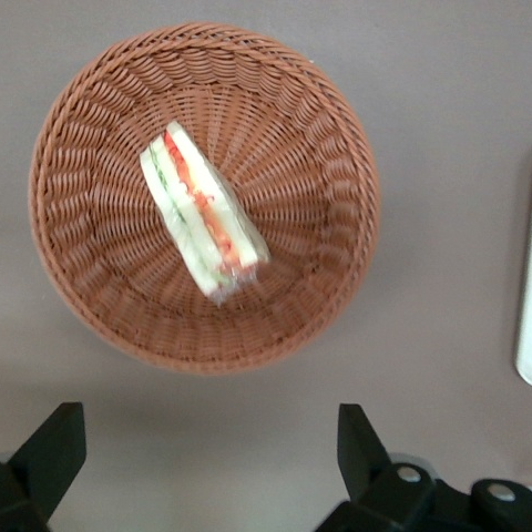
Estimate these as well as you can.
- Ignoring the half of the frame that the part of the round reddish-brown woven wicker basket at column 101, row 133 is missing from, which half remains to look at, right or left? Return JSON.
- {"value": "left"}
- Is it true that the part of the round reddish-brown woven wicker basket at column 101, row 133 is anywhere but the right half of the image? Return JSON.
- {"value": "yes"}
